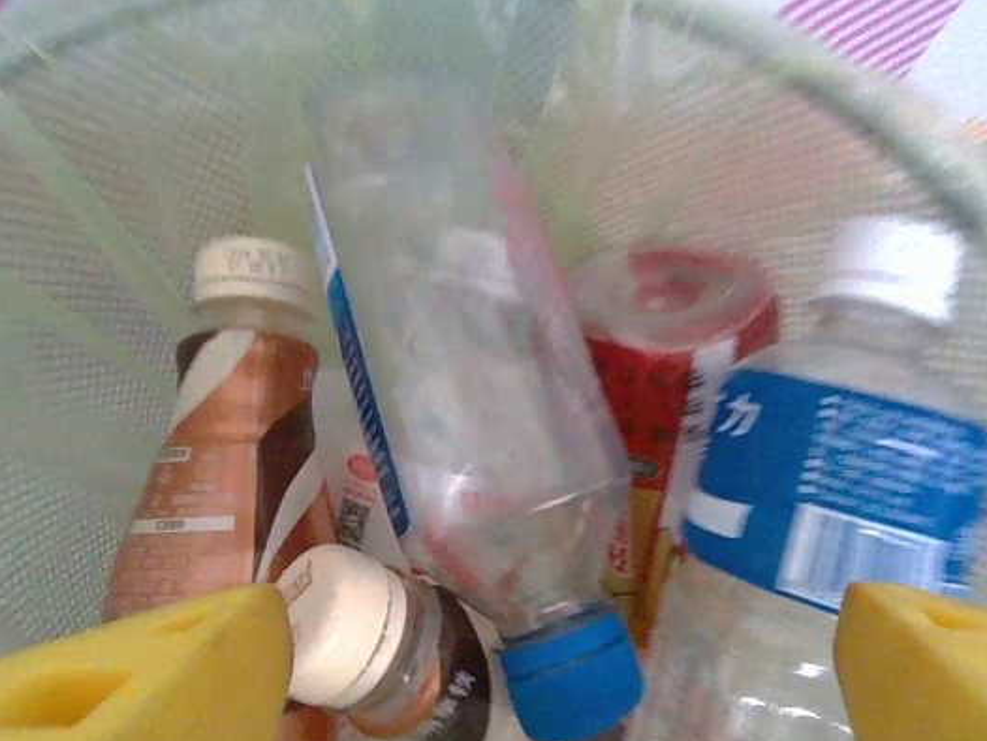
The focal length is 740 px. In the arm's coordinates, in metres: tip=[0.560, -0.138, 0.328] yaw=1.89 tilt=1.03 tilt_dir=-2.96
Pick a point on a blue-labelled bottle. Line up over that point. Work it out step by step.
Blue-labelled bottle: pixel (841, 474)
Where the gripper would land: (471, 707)
Error right in the picture ≈ 0.064 m
Error up in the picture ≈ 0.037 m
Picture right, in the arm's axes = (cos(yaw), sin(yaw)) = (cos(1.89), sin(1.89)) = (-0.314, 0.949)
Picture up, in the arm's axes = (-sin(yaw), cos(yaw)) = (-0.949, -0.314)
Move = error right × picture right + error up × picture up = 0.064 × (-0.314, 0.949) + 0.037 × (-0.949, -0.314) = (-0.055, 0.049) m
Goal = tip + move = (0.560, -0.138) + (-0.055, 0.049) = (0.505, -0.089) m
Distance to move = √((-0.055)² + 0.049²) = 0.074 m
Already lined up (within 0.02 m)? 0.074 ≥ 0.02, so no
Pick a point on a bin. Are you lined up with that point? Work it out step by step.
Bin: pixel (944, 155)
Where the gripper would land: (471, 707)
Error right in the picture ≈ 0.098 m
Error up in the picture ≈ 0.115 m
Picture right, in the arm's axes = (cos(yaw), sin(yaw)) = (cos(1.89), sin(1.89)) = (-0.314, 0.949)
Picture up, in the arm's axes = (-sin(yaw), cos(yaw)) = (-0.949, -0.314)
Move = error right × picture right + error up × picture up = 0.098 × (-0.314, 0.949) + 0.115 × (-0.949, -0.314) = (-0.140, 0.057) m
Goal = tip + move = (0.560, -0.138) + (-0.140, 0.057) = (0.420, -0.081) m
Distance to move = √((-0.140)² + 0.057²) = 0.151 m
Lined up (within 0.02 m)? 0.151 ≥ 0.02, so no
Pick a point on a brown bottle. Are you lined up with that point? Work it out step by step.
Brown bottle: pixel (202, 437)
Where the gripper would land: (471, 707)
Error right in the picture ≈ -0.072 m
Error up in the picture ≈ 0.062 m
Picture right, in the arm's axes = (cos(yaw), sin(yaw)) = (cos(1.89), sin(1.89)) = (-0.314, 0.949)
Picture up, in the arm's axes = (-sin(yaw), cos(yaw)) = (-0.949, -0.314)
Move = error right × picture right + error up × picture up = -0.072 × (-0.314, 0.949) + 0.062 × (-0.949, -0.314) = (-0.036, -0.088) m
Goal = tip + move = (0.560, -0.138) + (-0.036, -0.088) = (0.524, -0.226) m
Distance to move = √((-0.036)² + (-0.088)²) = 0.095 m
Lined up (within 0.02 m)? 0.095 ≥ 0.02, so no
